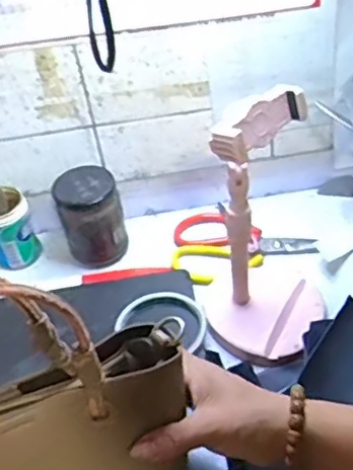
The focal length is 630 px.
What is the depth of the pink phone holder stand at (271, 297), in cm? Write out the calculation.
Edge pixels: (249, 96), (271, 366)
Physical size ≈ 24.2 cm
Size in pixels = √((271 - 249)² + (366 - 96)²) = 271 px
Distance = focal length × physical size / size in pixels = 630 × 24.2 / 271 = 56.3 cm
